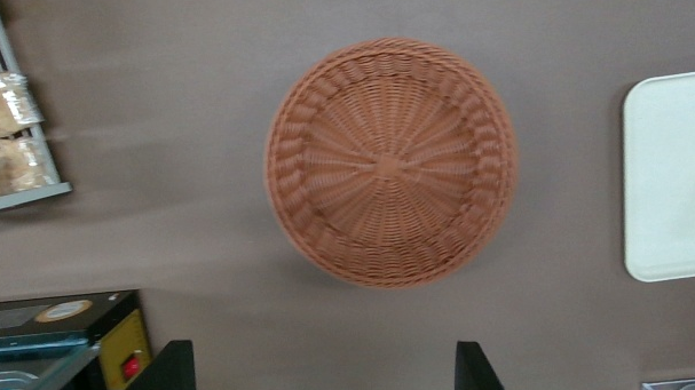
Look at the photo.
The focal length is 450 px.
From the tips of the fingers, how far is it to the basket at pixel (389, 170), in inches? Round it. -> Close to 16 inches.
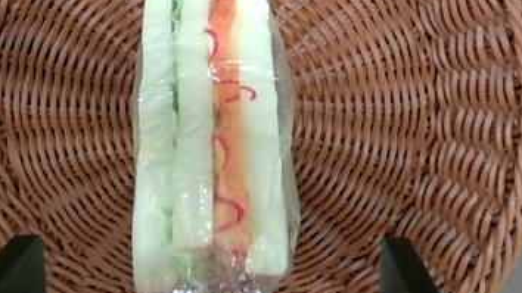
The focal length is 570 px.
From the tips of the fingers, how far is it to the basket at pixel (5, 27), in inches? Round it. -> Close to 7 inches.
